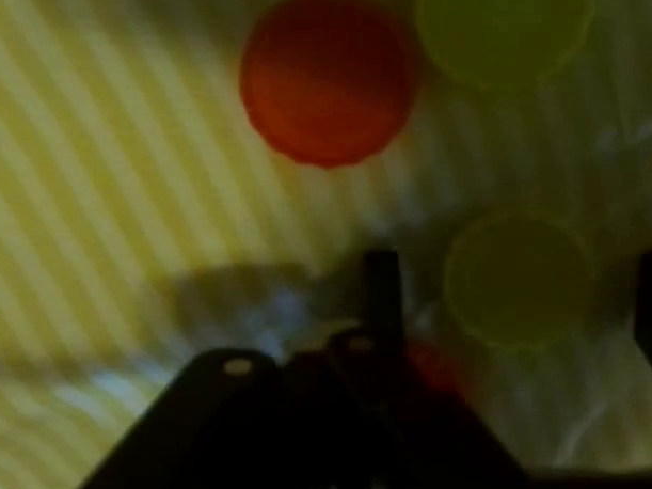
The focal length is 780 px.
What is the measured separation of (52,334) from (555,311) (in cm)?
10.3

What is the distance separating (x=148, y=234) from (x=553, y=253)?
0.263 ft

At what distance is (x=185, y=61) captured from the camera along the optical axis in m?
0.139

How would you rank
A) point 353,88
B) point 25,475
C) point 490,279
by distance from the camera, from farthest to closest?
point 25,475, point 490,279, point 353,88

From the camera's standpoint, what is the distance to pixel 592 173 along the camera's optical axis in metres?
0.149

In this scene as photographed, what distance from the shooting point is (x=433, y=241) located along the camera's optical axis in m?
0.156

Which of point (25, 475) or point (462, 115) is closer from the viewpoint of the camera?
point (462, 115)

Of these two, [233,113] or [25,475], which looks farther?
[25,475]

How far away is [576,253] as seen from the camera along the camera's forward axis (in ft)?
0.512

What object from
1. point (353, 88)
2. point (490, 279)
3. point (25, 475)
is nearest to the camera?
point (353, 88)

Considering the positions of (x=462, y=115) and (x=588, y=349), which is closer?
(x=462, y=115)

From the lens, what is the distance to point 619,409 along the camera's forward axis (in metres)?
0.175

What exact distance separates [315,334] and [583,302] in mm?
56

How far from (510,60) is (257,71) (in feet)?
0.147

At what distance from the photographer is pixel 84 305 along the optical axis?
161mm

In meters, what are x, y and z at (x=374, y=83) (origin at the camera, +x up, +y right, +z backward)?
(0.029, 0.009, -0.137)

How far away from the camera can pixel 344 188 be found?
15.0cm

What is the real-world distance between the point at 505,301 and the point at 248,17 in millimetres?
76

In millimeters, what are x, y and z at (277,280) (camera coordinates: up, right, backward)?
(-7, -9, -159)

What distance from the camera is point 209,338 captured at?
0.164 meters

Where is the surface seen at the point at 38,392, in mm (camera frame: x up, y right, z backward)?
(-30, -59, -170)

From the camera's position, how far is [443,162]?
0.148 metres

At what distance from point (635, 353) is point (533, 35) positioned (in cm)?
7.8
